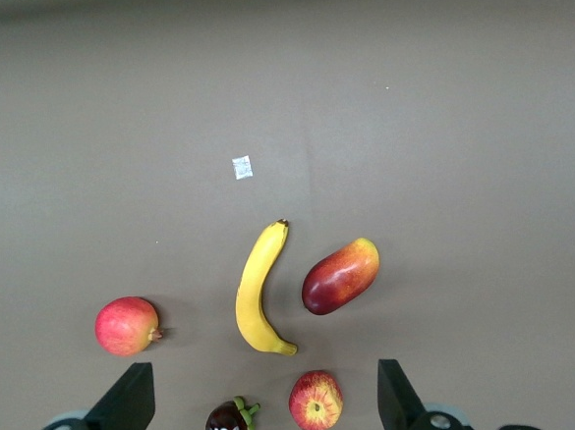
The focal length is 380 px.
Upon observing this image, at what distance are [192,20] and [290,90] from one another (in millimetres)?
170

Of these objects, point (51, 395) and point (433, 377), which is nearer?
point (433, 377)

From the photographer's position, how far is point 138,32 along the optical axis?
21.37 inches

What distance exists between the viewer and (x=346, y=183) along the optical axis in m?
0.531

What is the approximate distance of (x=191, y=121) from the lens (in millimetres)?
541

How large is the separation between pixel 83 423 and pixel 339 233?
45.0 cm

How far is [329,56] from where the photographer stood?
528mm

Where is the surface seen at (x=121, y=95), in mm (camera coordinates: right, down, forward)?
(-236, -169, 546)

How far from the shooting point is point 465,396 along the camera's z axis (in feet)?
1.735

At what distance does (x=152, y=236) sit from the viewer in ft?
1.802

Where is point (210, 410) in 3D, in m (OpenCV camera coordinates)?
(-0.113, 0.289, 0.552)

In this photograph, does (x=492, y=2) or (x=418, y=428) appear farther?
(x=492, y=2)

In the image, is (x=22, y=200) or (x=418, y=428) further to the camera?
(x=22, y=200)

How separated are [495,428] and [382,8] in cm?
61.2

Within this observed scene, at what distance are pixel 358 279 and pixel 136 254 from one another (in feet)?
1.043

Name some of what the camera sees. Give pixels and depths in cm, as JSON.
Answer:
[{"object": "small white scrap", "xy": [243, 167], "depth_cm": 53.8}, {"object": "curved yellow banana", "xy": [259, 293], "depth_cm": 51.1}, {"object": "apple", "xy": [316, 402], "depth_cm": 47.9}, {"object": "plain red round fruit", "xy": [125, 324], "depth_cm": 48.7}, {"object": "oval red-and-yellow fruit", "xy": [341, 276], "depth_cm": 48.1}, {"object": "dark purple fruit", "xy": [228, 424], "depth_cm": 50.3}]

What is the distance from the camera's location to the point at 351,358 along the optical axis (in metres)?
0.537

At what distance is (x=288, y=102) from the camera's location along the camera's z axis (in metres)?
0.533
